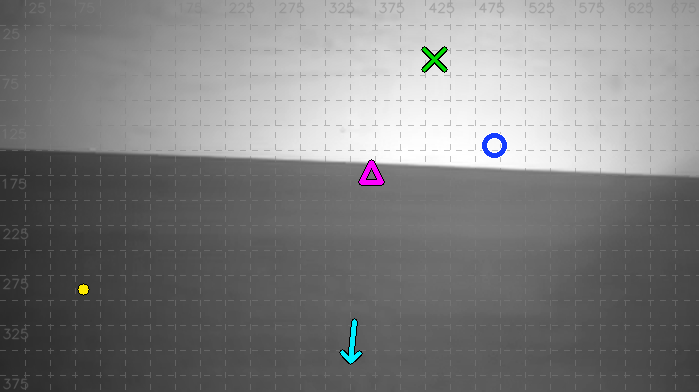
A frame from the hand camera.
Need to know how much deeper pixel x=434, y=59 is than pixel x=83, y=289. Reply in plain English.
Just about 230 millimeters.
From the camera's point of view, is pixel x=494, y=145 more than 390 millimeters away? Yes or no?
yes
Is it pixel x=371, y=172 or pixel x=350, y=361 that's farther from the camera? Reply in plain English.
That would be pixel x=371, y=172.
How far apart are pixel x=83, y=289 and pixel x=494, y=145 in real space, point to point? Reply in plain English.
443 millimeters
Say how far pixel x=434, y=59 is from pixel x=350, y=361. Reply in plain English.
351 millimeters
